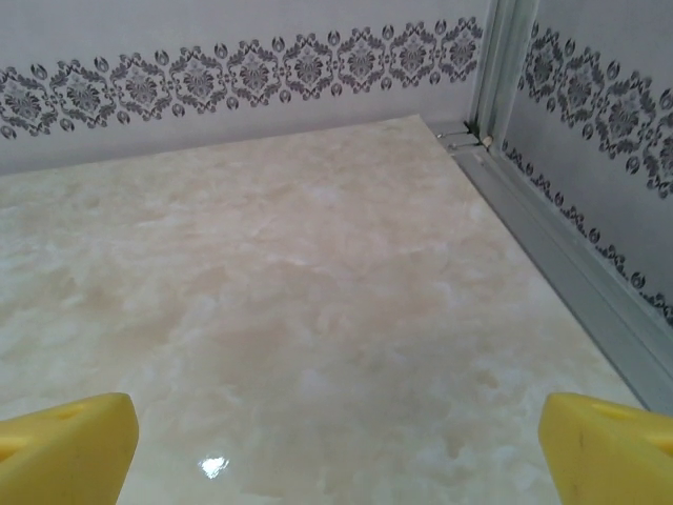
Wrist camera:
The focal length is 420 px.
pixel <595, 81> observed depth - 37.2 centimeters
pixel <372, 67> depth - 42.7 centimeters
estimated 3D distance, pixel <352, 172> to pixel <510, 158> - 21.0 centimeters
